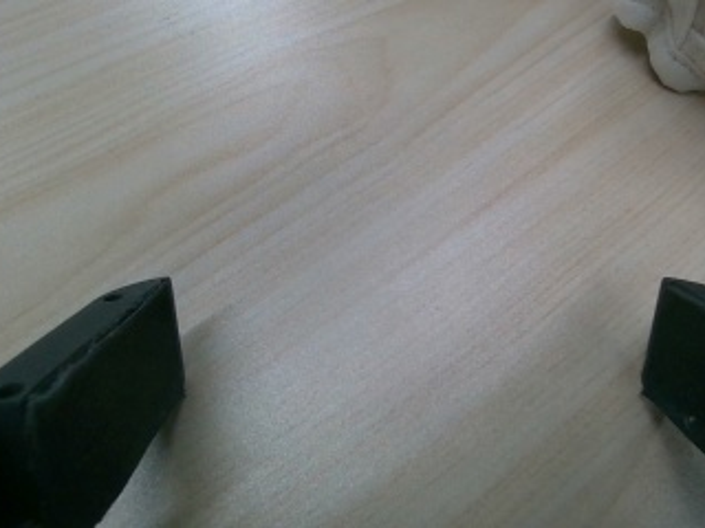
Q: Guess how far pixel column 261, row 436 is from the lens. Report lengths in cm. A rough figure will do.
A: about 11 cm
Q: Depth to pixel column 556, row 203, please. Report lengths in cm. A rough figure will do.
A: about 14 cm
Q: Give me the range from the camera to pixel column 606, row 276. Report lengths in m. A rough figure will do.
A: about 0.13 m
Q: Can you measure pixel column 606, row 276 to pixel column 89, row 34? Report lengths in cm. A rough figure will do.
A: about 18 cm
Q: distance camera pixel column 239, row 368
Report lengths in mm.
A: about 117 mm
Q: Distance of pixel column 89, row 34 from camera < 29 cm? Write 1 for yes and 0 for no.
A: 1
